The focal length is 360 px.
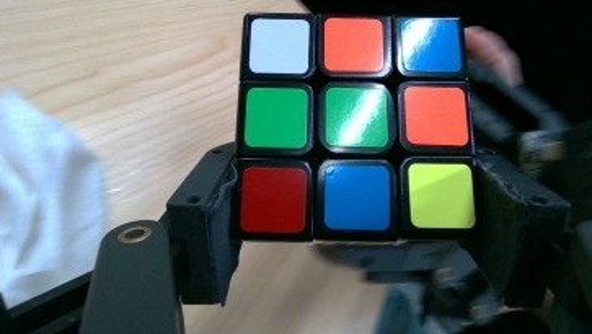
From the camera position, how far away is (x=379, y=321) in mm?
260

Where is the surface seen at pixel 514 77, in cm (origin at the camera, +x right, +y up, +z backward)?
(10.6, 4.4, -16.6)

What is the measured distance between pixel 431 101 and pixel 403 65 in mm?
12

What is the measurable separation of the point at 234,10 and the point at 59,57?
20.0cm

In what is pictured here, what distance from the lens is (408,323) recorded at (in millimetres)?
277

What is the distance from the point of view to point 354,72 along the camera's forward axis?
0.295ft

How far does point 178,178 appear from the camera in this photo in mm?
227

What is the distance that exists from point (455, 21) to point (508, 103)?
8.7 centimetres

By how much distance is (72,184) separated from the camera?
0.188m

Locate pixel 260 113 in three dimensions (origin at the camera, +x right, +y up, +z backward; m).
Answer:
(-0.009, 0.014, -0.089)

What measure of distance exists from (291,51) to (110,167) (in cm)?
15.6

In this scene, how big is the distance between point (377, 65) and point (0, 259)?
0.172 metres

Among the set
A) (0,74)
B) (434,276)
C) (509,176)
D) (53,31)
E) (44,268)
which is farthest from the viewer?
(53,31)

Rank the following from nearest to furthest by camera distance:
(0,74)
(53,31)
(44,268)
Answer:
1. (44,268)
2. (0,74)
3. (53,31)

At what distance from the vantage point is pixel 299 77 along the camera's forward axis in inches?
3.55

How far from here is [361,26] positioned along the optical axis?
9.2cm

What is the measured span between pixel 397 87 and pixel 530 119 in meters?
0.108

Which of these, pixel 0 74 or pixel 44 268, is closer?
pixel 44 268

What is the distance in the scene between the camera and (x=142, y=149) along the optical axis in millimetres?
223

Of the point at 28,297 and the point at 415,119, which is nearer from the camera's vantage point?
the point at 415,119

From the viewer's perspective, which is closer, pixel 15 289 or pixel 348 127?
pixel 348 127

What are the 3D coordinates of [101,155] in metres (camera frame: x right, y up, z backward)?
(-0.110, 0.007, -0.205)

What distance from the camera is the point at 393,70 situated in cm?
9.0
